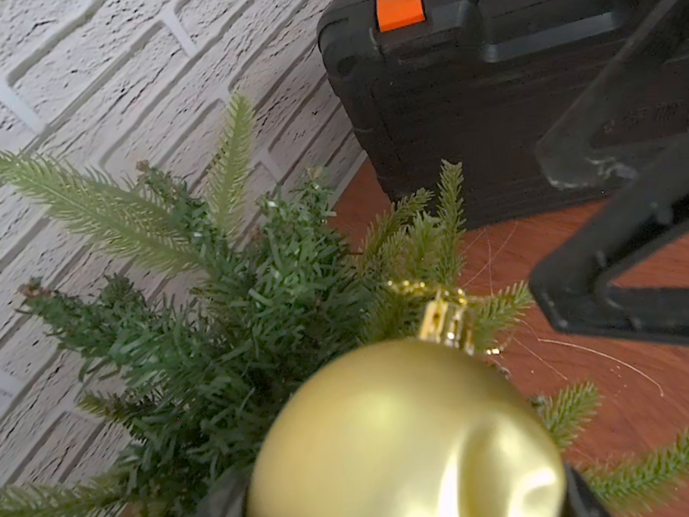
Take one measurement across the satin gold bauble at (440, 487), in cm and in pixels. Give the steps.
Real size: about 4.9 cm
Opposite edges: (249, 487), (565, 487)
Size in pixels = 565 - 249 = 316 px
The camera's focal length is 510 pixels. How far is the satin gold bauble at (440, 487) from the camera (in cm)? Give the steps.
Distance from the camera = focal length * real size / size in pixels = 510 * 4.9 / 316 = 7.9 cm
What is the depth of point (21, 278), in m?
0.43
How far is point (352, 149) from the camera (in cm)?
71.7
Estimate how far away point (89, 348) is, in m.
0.17
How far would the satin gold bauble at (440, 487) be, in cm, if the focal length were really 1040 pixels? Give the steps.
Distance from the camera = focal length * real size / size in pixels = 1040 * 4.9 / 316 = 16.1 cm
